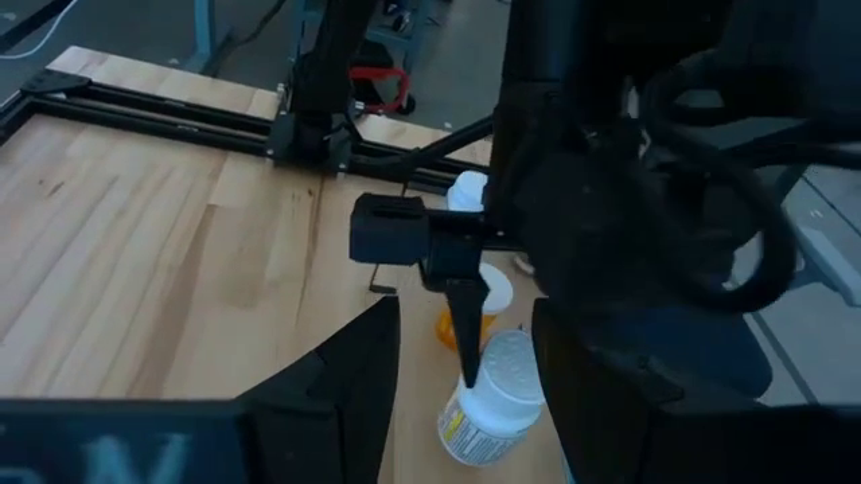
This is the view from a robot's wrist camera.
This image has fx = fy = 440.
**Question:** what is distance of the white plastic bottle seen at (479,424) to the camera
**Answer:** roughly 236 mm

